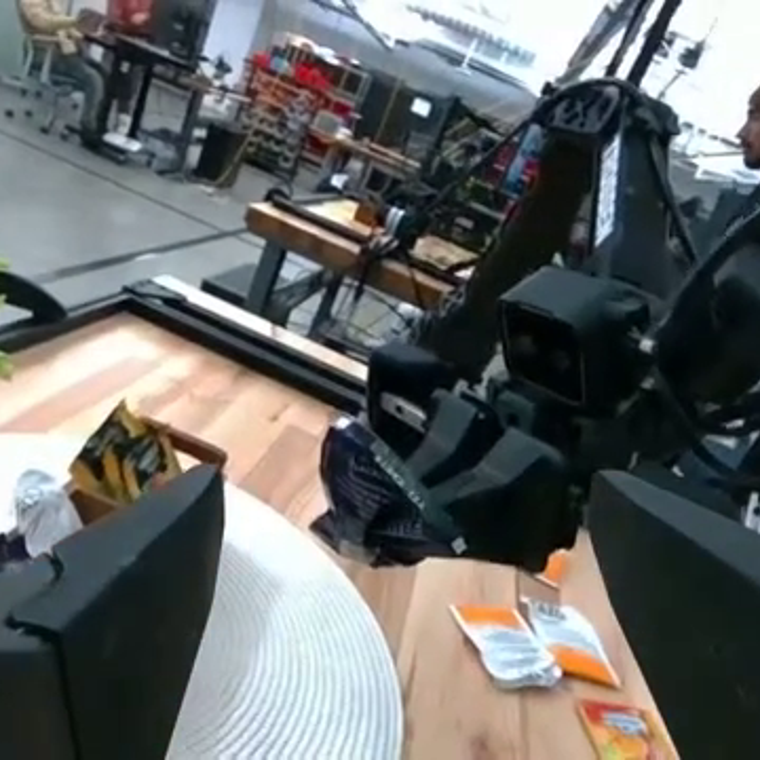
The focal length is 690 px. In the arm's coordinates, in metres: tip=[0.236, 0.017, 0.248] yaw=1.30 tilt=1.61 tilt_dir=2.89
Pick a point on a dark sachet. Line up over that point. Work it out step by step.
Dark sachet: pixel (366, 490)
Where the gripper would land: below the picture
Error right in the picture ≈ 0.014 m
Error up in the picture ≈ 0.119 m
Picture right, in the arm's axes = (cos(yaw), sin(yaw)) = (cos(1.30), sin(1.30)) = (0.267, 0.964)
Picture up, in the arm's axes = (-sin(yaw), cos(yaw)) = (-0.964, 0.267)
Move = error right × picture right + error up × picture up = 0.014 × (0.267, 0.964) + 0.119 × (-0.964, 0.267) = (-0.111, 0.045) m
New position = tip + move = (0.236, 0.017) + (-0.111, 0.045) = (0.125, 0.062) m
Length of the move = √((-0.111)² + 0.045²) = 0.120 m
Lined up already (within 0.02 m)? 0.120 ≥ 0.02, so no
